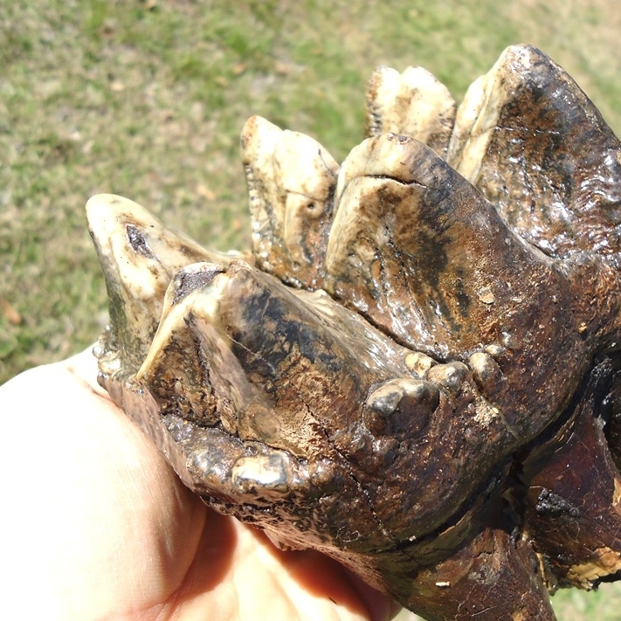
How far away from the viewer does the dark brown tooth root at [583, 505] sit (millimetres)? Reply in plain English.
255 mm.

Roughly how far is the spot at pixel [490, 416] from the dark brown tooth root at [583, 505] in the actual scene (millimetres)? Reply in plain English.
Around 44 mm, point to point.

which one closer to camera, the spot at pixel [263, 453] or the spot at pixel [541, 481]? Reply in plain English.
Going with the spot at pixel [263, 453].

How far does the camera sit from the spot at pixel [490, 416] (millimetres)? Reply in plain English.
230 mm or so.

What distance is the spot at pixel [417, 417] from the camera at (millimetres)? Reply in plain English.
220 mm.

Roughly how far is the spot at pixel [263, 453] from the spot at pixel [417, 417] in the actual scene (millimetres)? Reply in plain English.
roughly 34 mm

